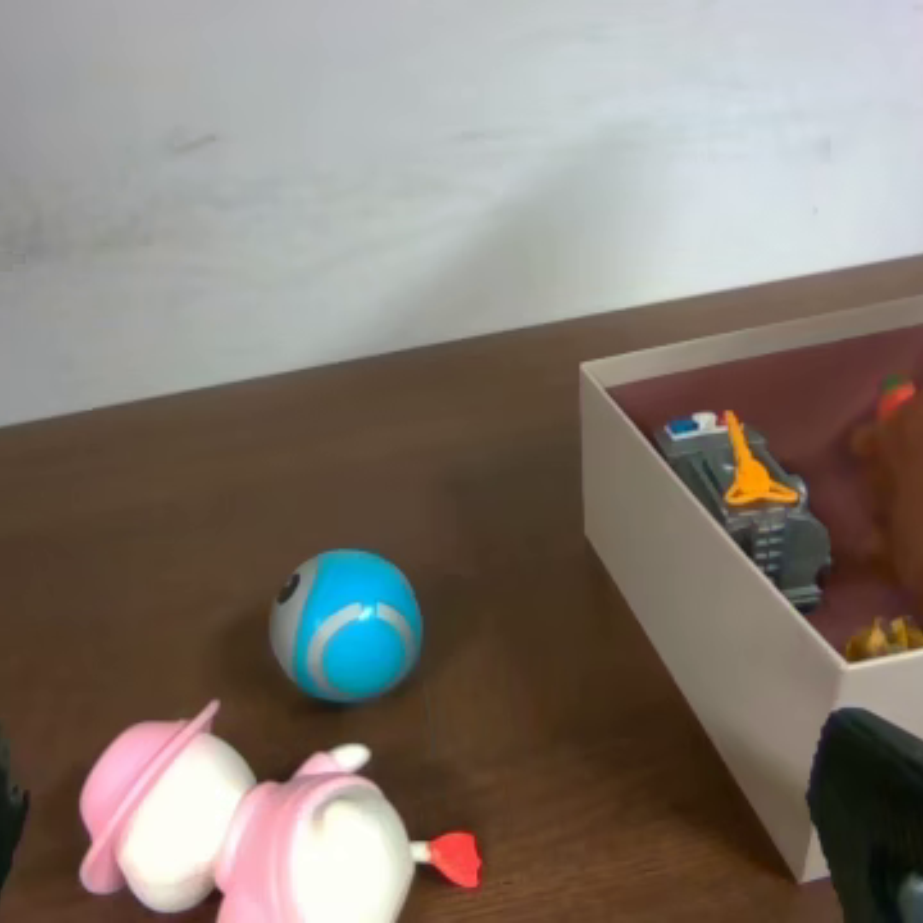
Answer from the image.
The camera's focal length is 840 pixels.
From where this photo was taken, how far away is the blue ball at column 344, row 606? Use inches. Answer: Maybe 12in.
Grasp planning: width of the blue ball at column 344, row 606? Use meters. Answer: 0.06m, roughly.
